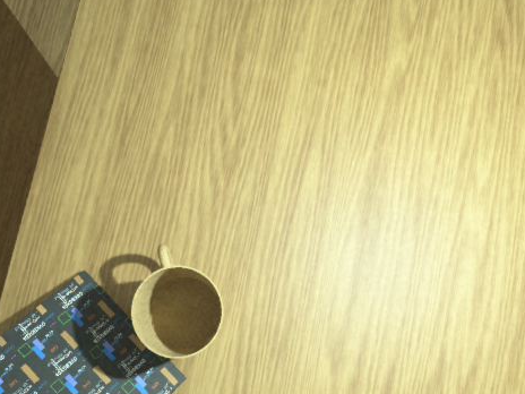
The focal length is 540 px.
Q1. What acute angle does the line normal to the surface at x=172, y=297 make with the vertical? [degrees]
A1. 0 degrees

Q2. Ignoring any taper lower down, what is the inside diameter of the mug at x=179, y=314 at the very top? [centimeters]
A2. 9 centimeters

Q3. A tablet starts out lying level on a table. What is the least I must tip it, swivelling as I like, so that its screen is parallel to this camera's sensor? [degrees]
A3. 13 degrees

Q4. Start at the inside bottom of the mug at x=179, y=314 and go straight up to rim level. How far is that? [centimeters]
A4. 10 centimeters

